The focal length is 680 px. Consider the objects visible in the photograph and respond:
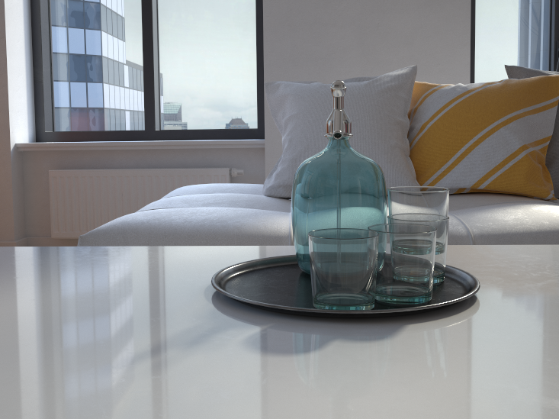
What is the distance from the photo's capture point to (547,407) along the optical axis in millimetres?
491

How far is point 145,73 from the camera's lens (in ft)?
12.0

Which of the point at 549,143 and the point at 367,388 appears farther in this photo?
the point at 549,143

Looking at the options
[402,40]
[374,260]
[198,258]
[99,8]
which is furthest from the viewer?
[99,8]

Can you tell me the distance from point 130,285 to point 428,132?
59.9 inches

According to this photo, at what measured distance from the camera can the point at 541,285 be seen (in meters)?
0.87

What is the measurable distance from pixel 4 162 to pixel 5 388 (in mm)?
3138

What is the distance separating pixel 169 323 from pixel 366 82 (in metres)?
1.70

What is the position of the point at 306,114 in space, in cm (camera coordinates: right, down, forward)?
(9, -31, 223)

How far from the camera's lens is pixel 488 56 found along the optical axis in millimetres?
3738

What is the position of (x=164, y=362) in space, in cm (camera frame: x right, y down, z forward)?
(-10, 13, 58)

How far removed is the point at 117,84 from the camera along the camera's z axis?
12.5 ft

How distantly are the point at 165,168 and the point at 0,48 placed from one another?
1.03 meters

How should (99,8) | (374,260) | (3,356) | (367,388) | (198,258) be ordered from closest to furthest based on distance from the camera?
1. (367,388)
2. (3,356)
3. (374,260)
4. (198,258)
5. (99,8)

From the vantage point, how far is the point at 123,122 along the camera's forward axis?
3.83 m

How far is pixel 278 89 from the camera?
2413 mm

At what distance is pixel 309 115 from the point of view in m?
2.22

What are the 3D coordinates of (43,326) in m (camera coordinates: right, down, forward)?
(-0.24, 0.12, 0.69)

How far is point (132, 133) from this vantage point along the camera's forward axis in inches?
146

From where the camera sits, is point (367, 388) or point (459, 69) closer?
point (367, 388)

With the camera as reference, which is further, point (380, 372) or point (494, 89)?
point (494, 89)

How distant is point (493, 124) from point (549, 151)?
0.72ft

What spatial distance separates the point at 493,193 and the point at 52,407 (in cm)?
183
